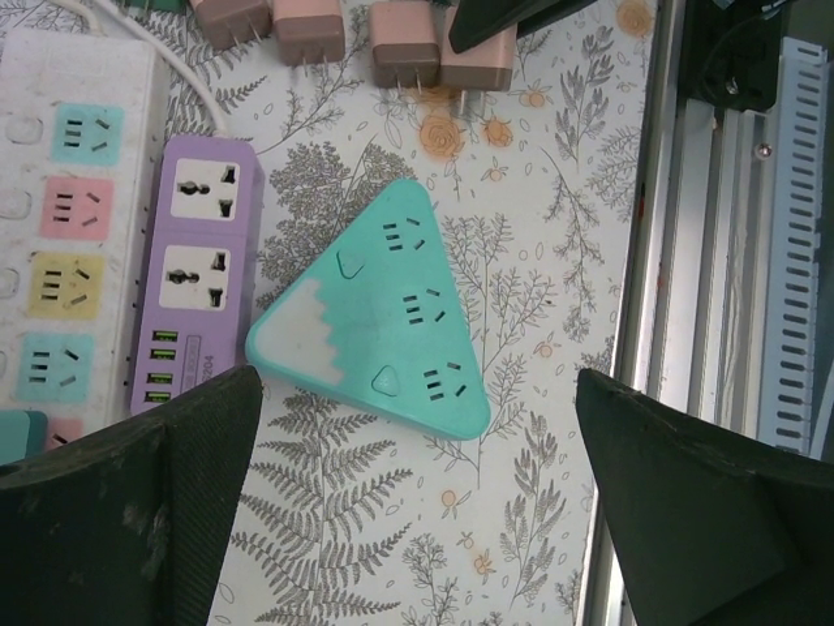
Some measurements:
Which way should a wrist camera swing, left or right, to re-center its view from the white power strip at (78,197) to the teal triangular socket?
Right.
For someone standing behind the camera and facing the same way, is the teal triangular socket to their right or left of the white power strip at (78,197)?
Right.
